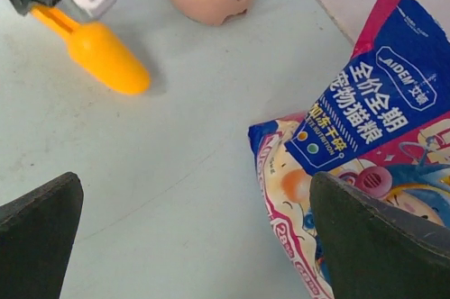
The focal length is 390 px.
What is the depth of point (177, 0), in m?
0.619
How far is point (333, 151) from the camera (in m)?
0.400
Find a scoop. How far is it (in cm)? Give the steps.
Pixel: (97, 50)
Edges: (75, 62), (109, 29)
Size in the image = sqrt((109 - 75)^2 + (62 - 29)^2) = 47 px
True size: about 5.7 cm
Depth = focal length * true size / size in the image = 390 * 5.7 / 47 = 47.3 cm
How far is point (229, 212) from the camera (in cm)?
50.7
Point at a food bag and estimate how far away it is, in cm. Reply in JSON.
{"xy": [395, 131], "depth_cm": 35.5}
